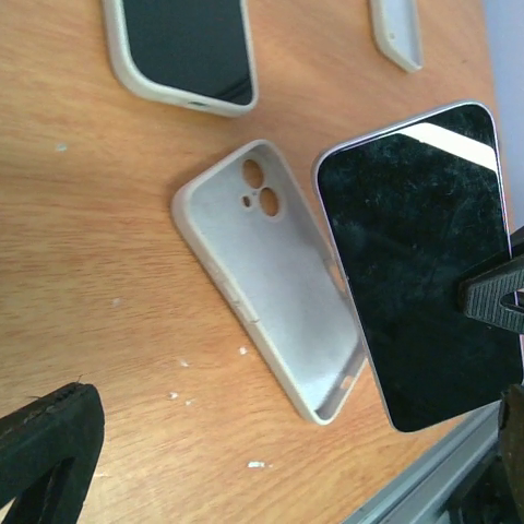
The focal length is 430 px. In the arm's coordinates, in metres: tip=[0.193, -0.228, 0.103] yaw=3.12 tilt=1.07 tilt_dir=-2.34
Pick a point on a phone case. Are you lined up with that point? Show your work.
Phone case: at (271, 264)
Spot straight below the gripper: (96, 390)
Gap right in the image ≈ 0.084 m
Gap up in the image ≈ 0.063 m
Image right, in the arm's axes = (cos(yaw), sin(yaw)) = (cos(3.12), sin(3.12)) = (-1.000, 0.022)
Image up, in the arm's axes = (-sin(yaw), cos(yaw)) = (-0.022, -1.000)
Move = gap right * image right + gap up * image up = 0.084 * (-1.000, 0.022) + 0.063 * (-0.022, -1.000) = (-0.085, -0.061) m
Goal = tip + move = (0.193, -0.228) + (-0.085, -0.061) = (0.108, -0.289) m
Distance to move = sqrt((-0.085)^2 + (-0.061)^2) = 0.105 m
Lined up (within 0.02 m)? 0.105 >= 0.02, so no
